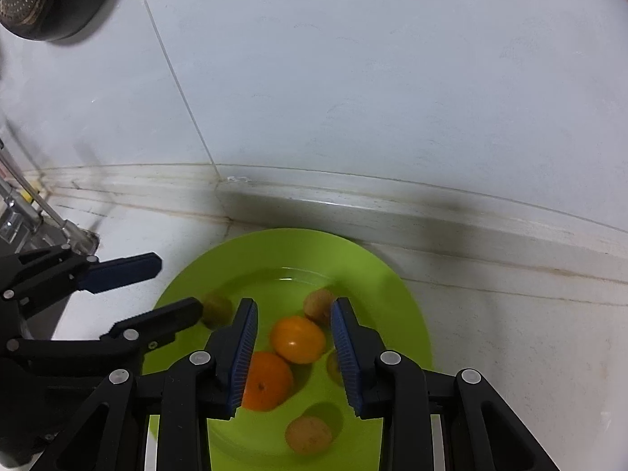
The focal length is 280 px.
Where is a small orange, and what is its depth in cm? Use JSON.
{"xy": [296, 338], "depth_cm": 16.8}
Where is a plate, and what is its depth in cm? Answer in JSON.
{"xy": [273, 267], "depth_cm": 22.5}
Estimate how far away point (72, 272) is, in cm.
11.9
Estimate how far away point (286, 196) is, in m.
0.23
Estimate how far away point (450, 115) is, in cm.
13.6
